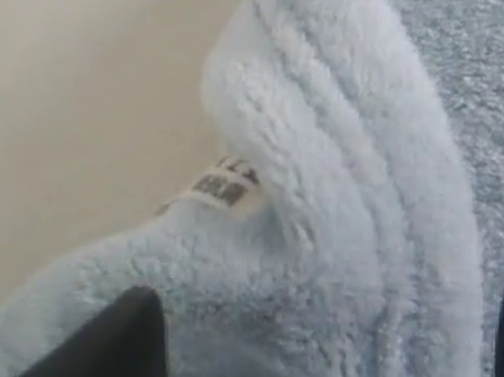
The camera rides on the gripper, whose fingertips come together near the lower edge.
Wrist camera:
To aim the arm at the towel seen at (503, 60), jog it 0.043 meters right and 0.031 meters up.
